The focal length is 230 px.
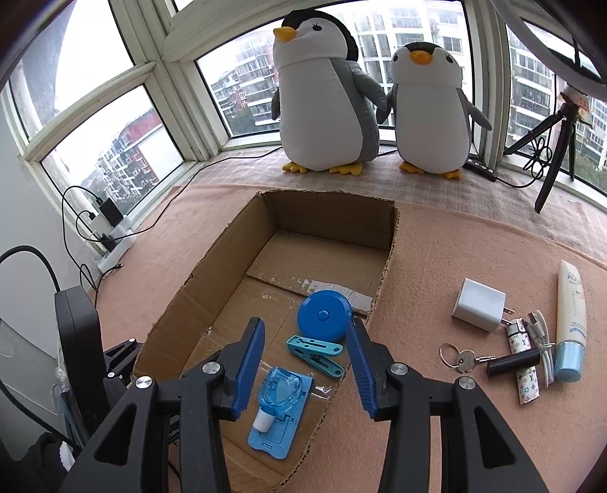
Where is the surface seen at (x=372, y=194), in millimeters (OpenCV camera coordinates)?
(98, -99, 317)

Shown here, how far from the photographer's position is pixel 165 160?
55.8 centimetres

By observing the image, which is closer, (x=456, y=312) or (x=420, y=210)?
(x=456, y=312)

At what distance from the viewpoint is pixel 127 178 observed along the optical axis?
0.47 meters

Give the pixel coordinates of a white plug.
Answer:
(479, 309)

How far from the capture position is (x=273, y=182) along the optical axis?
16.04 inches

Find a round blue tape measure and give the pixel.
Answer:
(323, 316)

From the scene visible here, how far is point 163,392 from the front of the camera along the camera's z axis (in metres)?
0.06

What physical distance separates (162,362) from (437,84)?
1.517 feet

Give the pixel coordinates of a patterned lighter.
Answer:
(527, 386)

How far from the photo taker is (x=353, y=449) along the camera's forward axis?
138 millimetres

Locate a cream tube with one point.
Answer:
[571, 322]

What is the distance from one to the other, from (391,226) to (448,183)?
0.586ft

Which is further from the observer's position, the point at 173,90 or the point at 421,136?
the point at 173,90

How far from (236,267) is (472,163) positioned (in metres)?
0.41

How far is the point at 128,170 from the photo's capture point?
0.47 m

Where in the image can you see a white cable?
(543,341)

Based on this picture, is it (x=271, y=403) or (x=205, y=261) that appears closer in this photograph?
(x=271, y=403)

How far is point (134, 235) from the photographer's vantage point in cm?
44.6

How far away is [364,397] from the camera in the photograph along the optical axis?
0.239ft

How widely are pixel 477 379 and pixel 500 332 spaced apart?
2.08 inches

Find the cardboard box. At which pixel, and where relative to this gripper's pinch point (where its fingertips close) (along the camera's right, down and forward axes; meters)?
[213, 288], offset (-0.100, -0.009, 0.110)

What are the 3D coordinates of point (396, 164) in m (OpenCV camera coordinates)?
(0.157, -0.170, 0.355)
